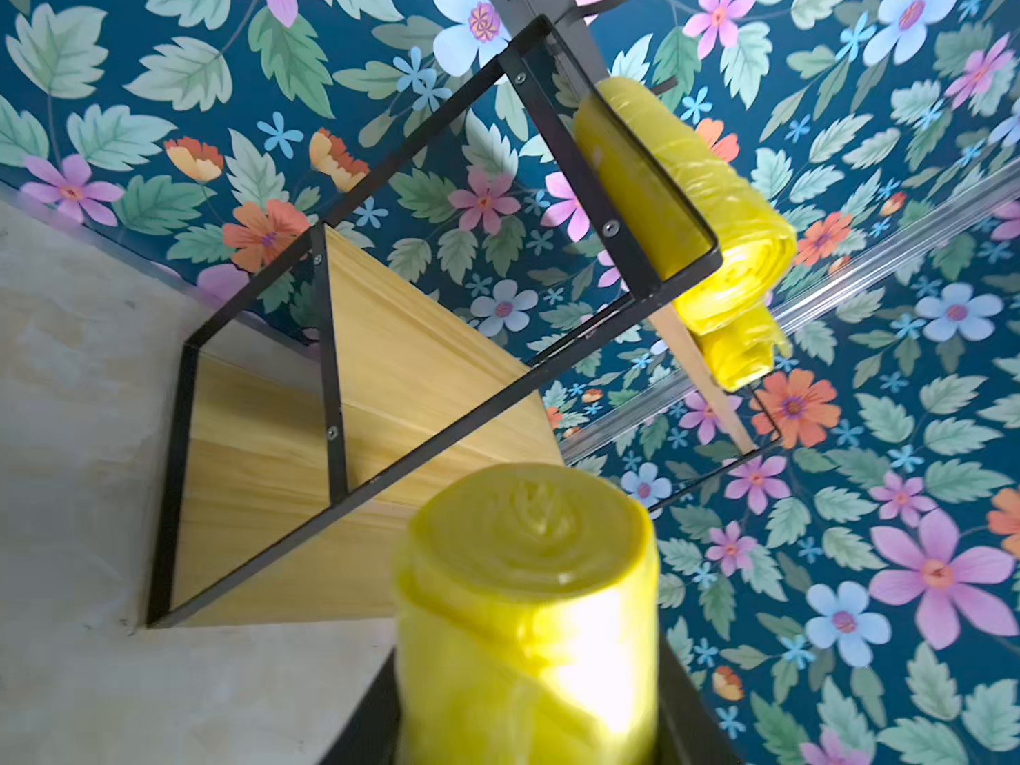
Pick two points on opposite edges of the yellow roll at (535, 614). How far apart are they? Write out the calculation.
Physical size ~ 3.7 cm
Opposite edges: (396, 614), (656, 614)
Apparent size = 656 - 396 = 260 px
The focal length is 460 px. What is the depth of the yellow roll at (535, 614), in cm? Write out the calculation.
Depth = focal length * physical size / apparent size = 460 * 3.7 / 260 = 6.5 cm
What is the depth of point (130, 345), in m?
0.354
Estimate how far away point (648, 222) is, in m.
0.206
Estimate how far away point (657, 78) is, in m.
0.442
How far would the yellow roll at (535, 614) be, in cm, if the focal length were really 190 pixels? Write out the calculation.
Depth = focal length * physical size / apparent size = 190 * 3.7 / 260 = 2.7 cm
